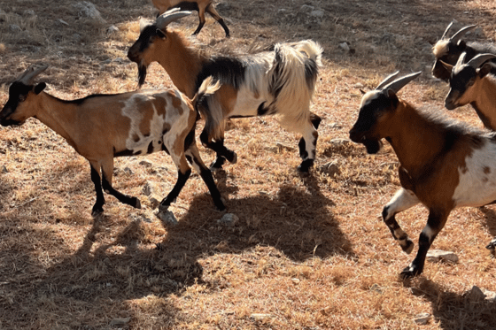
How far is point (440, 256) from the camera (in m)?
5.539
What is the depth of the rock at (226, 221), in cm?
616.4
